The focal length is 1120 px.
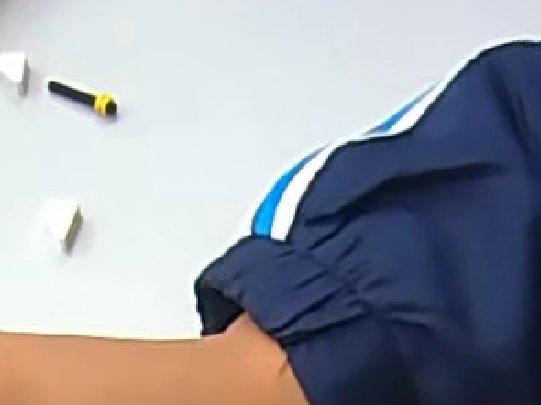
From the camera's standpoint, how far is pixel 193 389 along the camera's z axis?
28.1cm

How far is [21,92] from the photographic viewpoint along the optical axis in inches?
16.47

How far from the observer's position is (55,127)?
41.4cm

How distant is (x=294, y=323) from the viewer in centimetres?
29.8

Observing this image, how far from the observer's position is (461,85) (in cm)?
36.4

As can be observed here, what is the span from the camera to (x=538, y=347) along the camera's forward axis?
0.302 meters

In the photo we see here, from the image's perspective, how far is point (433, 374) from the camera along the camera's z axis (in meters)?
0.299

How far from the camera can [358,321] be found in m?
0.298

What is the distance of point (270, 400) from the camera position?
288mm
